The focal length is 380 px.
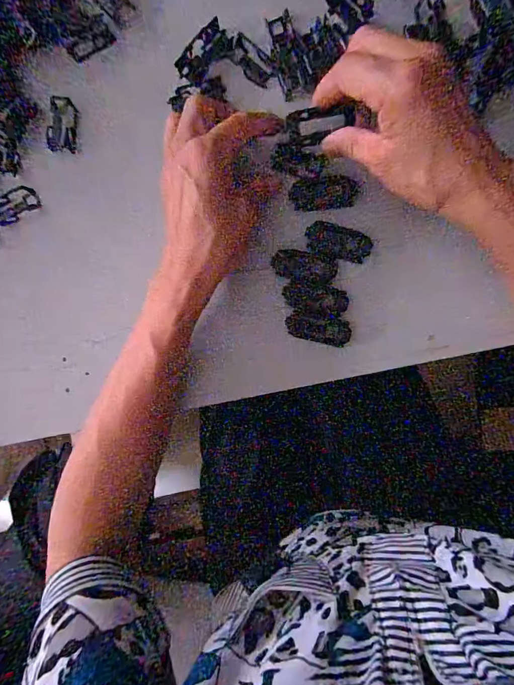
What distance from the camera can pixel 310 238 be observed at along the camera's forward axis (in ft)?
0.98

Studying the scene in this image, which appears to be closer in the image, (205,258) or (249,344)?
(205,258)

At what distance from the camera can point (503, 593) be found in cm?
21.5

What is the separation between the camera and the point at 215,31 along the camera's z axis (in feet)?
0.98

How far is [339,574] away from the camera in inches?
9.99

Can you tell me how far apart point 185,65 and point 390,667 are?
16.47 inches

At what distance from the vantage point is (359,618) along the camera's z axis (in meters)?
0.23

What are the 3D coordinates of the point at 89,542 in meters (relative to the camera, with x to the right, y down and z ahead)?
(-0.108, 0.129, 0.247)

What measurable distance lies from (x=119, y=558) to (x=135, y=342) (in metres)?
0.14

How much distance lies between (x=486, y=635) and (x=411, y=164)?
26.3 centimetres

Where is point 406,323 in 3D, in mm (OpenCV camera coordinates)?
(122, -15, 314)

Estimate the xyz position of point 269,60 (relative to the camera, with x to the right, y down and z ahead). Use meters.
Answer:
(0.010, -0.219, 0.298)

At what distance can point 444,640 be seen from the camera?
0.678 ft

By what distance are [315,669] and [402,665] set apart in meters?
0.05

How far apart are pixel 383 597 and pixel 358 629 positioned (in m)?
0.03

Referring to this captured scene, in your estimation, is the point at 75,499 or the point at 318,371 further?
the point at 318,371

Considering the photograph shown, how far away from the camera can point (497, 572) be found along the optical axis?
0.22 meters

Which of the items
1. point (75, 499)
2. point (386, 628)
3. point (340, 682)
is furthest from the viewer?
point (75, 499)

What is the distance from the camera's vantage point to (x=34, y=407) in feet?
1.62

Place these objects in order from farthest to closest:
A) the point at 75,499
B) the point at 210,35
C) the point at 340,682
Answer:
the point at 210,35 → the point at 75,499 → the point at 340,682

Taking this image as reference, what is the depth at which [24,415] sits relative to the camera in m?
0.49

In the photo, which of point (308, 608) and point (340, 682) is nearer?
point (340, 682)
